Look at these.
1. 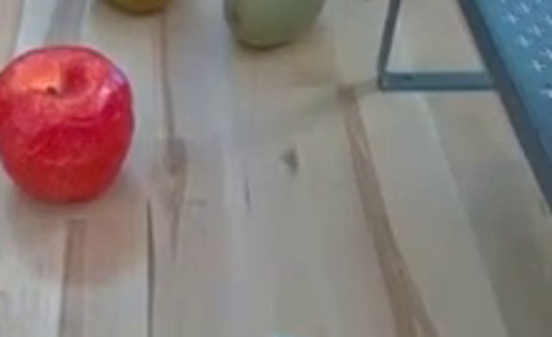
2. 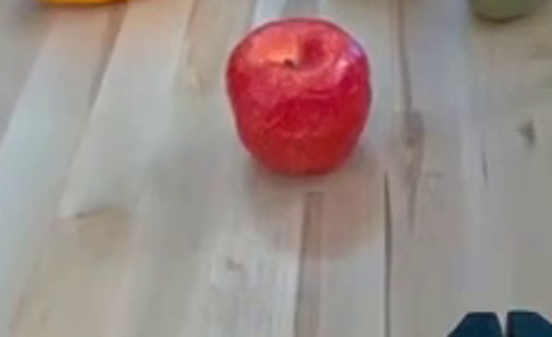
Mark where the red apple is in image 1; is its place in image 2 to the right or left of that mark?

right

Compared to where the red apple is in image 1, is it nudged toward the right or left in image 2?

right

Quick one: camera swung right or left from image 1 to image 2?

left

